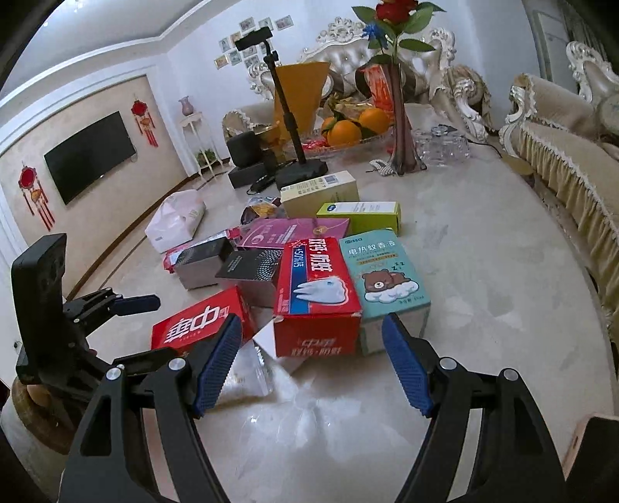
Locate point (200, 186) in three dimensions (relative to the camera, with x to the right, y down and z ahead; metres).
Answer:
(-1.487, -0.899, 2.792)

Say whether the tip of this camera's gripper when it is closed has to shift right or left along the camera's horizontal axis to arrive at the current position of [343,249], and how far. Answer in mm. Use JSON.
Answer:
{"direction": "right", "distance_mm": 23}

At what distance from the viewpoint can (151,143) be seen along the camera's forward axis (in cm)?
248.1

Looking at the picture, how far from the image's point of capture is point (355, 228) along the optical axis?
0.267 metres

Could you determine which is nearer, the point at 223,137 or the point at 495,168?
the point at 495,168

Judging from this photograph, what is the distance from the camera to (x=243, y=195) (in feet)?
1.599

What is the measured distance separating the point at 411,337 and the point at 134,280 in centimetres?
45.1

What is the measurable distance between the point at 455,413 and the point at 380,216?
0.220 m

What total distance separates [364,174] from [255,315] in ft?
1.026

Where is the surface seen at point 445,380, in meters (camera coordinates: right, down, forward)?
(0.046, 0.044, 0.066)

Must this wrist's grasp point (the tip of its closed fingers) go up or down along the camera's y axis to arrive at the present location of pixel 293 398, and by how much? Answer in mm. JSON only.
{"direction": "down", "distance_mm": 66}

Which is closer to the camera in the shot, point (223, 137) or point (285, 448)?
point (285, 448)

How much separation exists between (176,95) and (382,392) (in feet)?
12.871

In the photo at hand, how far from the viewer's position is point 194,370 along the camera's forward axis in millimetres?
73

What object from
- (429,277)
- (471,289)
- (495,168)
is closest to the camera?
(471,289)

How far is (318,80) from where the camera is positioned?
614 mm

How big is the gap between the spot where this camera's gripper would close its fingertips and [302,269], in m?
0.040

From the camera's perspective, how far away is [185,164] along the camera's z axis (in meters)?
3.050

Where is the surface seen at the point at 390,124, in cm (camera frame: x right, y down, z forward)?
(17.5, -29.4, 46.0)

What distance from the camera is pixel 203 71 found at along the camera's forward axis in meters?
2.248

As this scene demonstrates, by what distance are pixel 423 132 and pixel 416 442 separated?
502 mm

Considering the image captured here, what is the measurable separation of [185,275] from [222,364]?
0.216 meters

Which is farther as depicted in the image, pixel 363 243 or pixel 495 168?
pixel 495 168

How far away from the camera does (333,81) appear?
1364 millimetres

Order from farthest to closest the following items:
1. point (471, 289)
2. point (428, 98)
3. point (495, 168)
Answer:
point (428, 98), point (495, 168), point (471, 289)

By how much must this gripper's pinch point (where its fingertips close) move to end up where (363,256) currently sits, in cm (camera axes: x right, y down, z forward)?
(3.6, -3.6, 4.3)

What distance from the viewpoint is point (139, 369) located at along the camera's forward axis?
11.4cm
